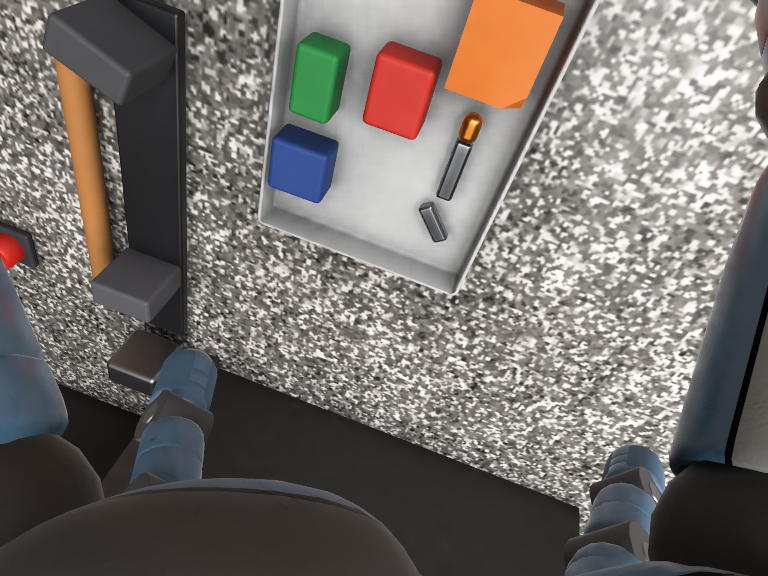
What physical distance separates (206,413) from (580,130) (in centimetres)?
30.4

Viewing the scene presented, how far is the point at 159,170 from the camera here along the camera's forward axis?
0.476m

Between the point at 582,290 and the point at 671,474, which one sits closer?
the point at 582,290

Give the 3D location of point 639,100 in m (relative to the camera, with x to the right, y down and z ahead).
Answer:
(0.164, -0.120, 0.348)

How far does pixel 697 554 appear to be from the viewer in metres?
0.051

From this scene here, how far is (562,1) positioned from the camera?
12.69 inches

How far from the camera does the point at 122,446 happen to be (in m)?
0.763

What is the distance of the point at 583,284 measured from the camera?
1.473 ft

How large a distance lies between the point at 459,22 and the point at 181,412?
28.7 centimetres

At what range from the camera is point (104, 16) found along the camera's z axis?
36.7cm

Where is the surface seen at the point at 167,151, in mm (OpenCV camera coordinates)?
(-184, -116, 460)

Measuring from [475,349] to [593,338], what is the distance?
109 mm

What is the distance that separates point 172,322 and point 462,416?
34.2cm

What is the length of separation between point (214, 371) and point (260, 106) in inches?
10.64

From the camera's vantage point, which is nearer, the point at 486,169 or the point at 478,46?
the point at 478,46

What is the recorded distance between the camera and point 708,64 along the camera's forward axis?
32.6cm

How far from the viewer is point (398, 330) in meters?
0.542

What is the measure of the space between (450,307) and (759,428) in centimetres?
45.3

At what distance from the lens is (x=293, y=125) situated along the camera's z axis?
41.8 centimetres

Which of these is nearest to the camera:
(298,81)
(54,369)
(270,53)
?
(298,81)

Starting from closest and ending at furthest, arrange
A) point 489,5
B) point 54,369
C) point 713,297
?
point 489,5
point 713,297
point 54,369

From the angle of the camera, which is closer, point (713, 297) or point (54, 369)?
point (713, 297)

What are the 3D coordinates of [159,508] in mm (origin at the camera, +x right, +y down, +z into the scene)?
(-15, 14, 35)
